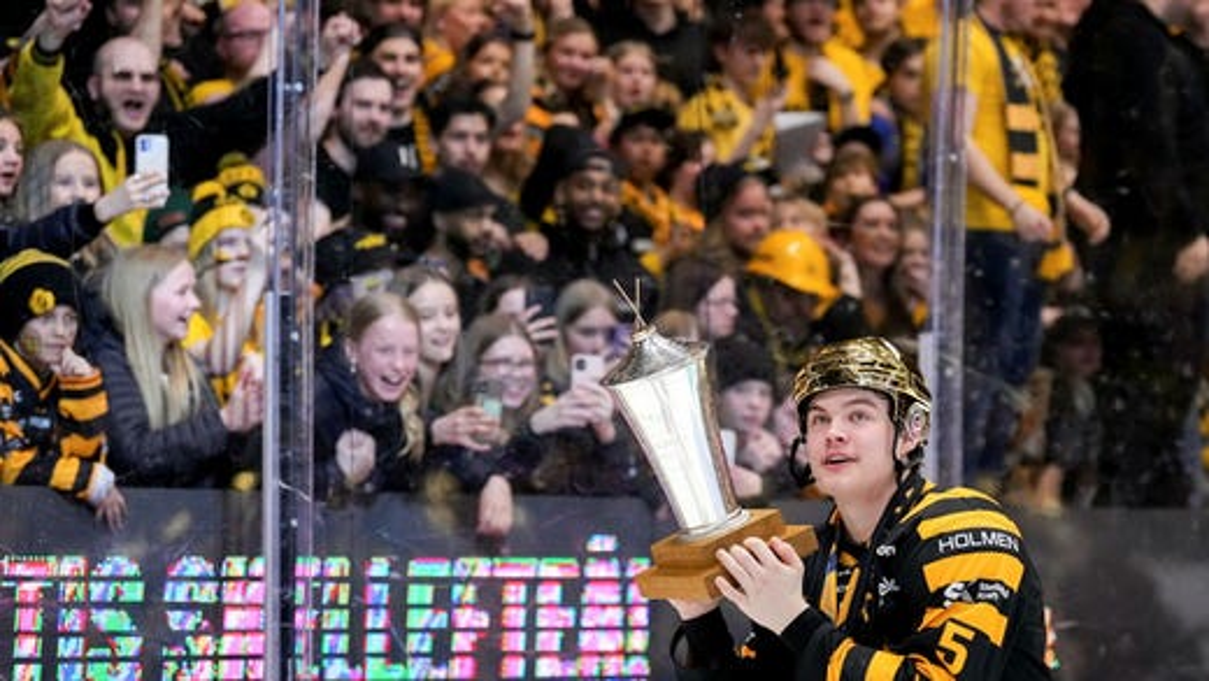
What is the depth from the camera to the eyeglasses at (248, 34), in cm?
1109.8
